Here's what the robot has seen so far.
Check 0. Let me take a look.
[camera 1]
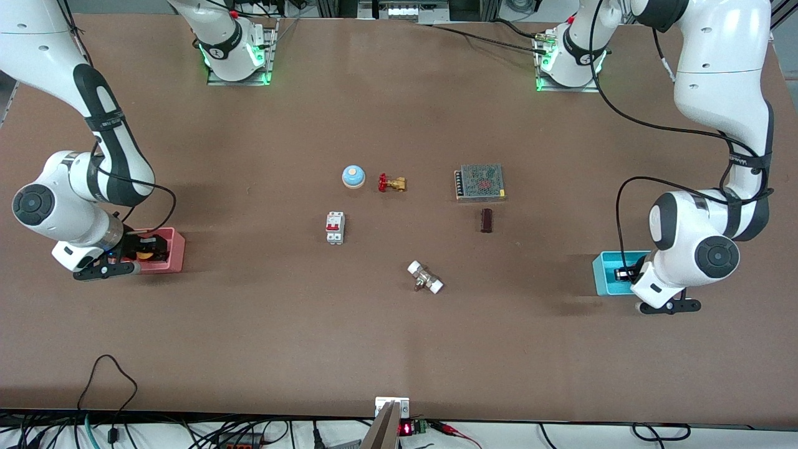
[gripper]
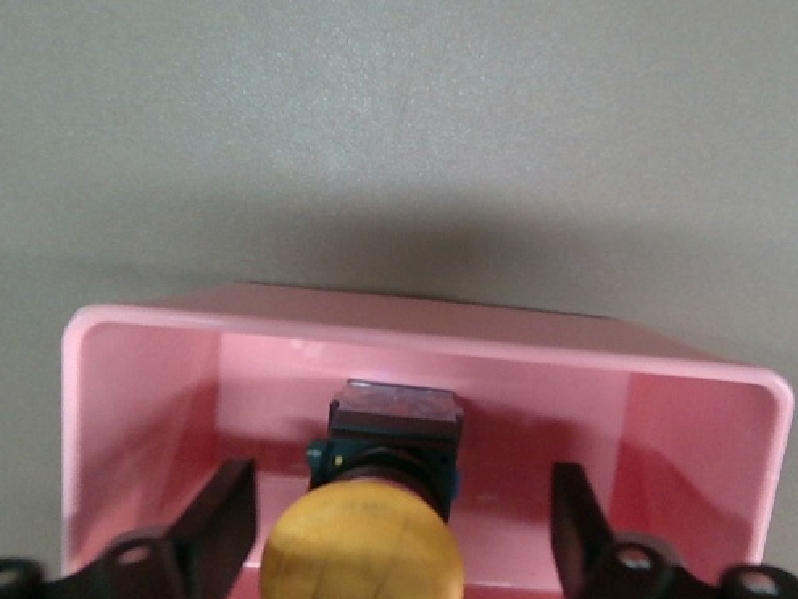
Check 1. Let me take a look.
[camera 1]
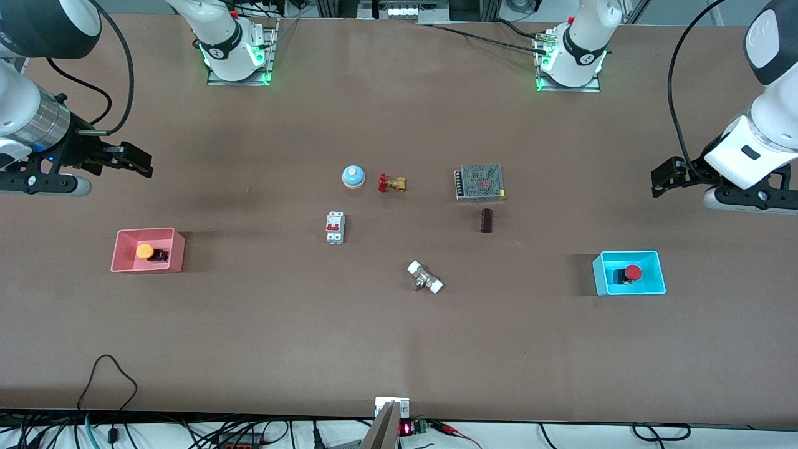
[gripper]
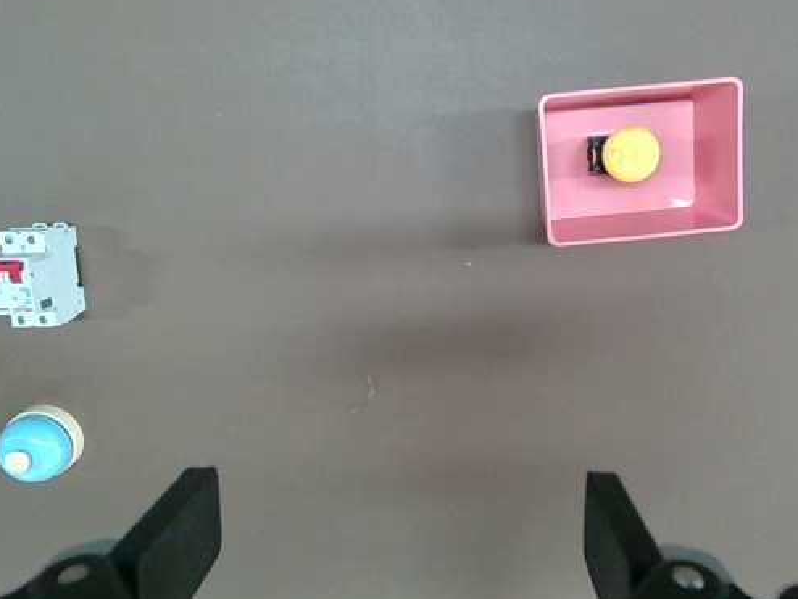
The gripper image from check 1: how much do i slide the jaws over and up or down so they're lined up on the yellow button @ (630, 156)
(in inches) 5.5 in right, 4.0 in up
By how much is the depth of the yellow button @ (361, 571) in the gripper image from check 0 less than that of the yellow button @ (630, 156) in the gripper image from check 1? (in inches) 12.5 in
